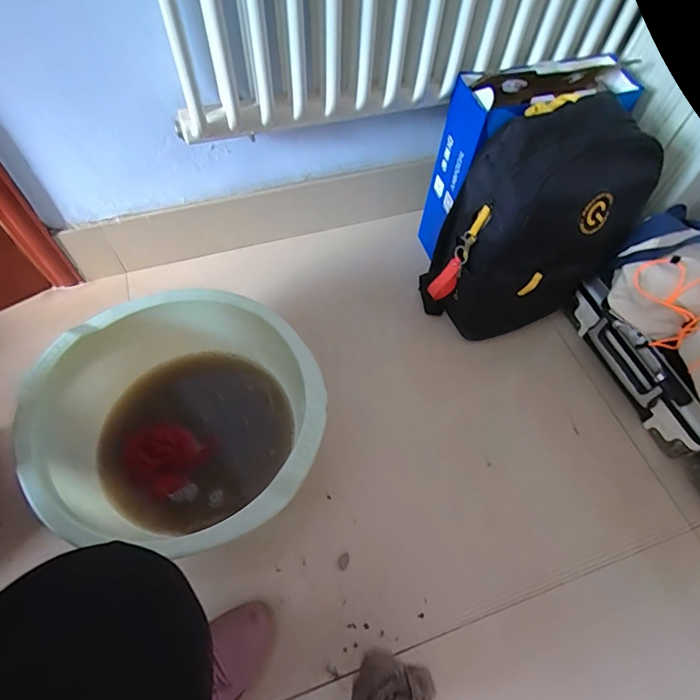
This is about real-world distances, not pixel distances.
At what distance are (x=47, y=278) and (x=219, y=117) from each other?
1.456 ft

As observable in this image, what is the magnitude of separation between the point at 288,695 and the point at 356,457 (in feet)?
1.071

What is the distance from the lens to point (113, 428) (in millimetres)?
648

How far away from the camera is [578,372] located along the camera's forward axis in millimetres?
795

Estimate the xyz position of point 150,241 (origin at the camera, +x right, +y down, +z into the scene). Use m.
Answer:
(-0.376, -0.204, 0.828)

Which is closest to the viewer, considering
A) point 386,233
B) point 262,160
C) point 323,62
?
point 323,62

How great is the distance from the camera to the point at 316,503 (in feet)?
2.203

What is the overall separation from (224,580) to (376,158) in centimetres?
78.9

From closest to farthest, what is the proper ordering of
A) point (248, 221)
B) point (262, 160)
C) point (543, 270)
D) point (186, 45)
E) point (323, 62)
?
point (186, 45) < point (323, 62) < point (543, 270) < point (262, 160) < point (248, 221)

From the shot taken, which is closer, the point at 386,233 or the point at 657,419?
the point at 657,419

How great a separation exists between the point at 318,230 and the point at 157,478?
1.934 ft

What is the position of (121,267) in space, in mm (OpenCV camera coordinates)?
(-442, -159, 847)

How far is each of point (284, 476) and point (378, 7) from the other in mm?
615

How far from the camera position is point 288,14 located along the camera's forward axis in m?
0.551

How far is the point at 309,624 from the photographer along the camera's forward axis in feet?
1.981

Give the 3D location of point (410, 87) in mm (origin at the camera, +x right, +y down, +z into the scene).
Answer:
(94, -407, 678)

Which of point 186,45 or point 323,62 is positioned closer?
point 186,45

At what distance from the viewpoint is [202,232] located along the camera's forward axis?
858mm

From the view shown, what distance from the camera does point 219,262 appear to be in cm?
92.1

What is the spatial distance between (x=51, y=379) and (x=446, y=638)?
2.085 ft

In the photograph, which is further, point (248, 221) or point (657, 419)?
point (248, 221)

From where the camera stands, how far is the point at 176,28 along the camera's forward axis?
51.2 centimetres

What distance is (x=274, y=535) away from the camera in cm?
64.7
